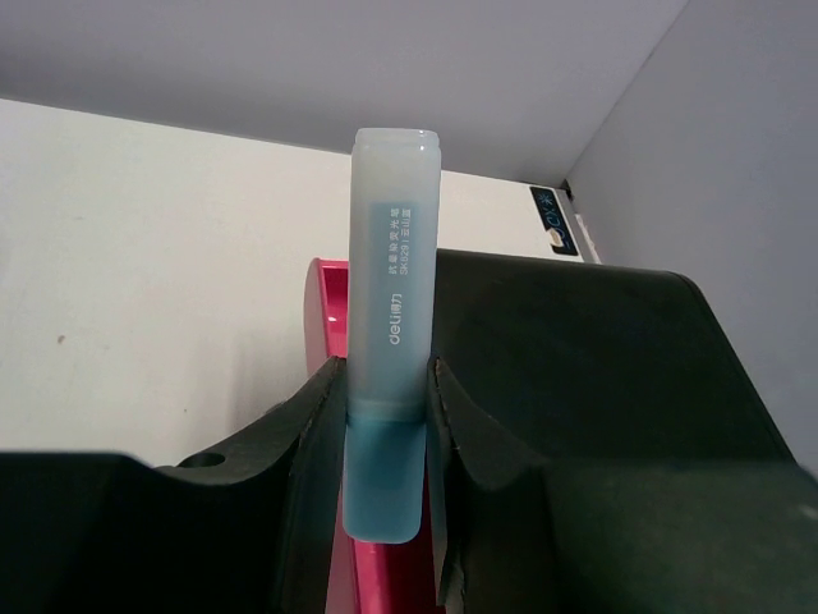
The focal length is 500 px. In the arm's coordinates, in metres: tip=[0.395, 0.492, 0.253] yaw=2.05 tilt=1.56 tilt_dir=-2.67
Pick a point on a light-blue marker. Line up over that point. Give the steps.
Light-blue marker: pixel (395, 294)
Where the gripper would land: (388, 370)
Gap right in the picture: about -0.006 m
Gap up in the picture: about 0.005 m
Picture right, in the arm's axes = (cos(yaw), sin(yaw)) = (cos(2.05), sin(2.05)) = (-0.461, 0.887)
Picture up, in the arm's axes = (-sin(yaw), cos(yaw)) = (-0.887, -0.461)
Move = gap right * picture right + gap up * picture up = -0.006 * (-0.461, 0.887) + 0.005 * (-0.887, -0.461) = (-0.002, -0.008) m
Target = tip + move = (0.395, 0.492) + (-0.002, -0.008) = (0.393, 0.484) m
Length of the move = sqrt((-0.002)^2 + (-0.008)^2) = 0.008 m
Lined up to begin with (within 0.02 m)? 0.008 < 0.02, so yes
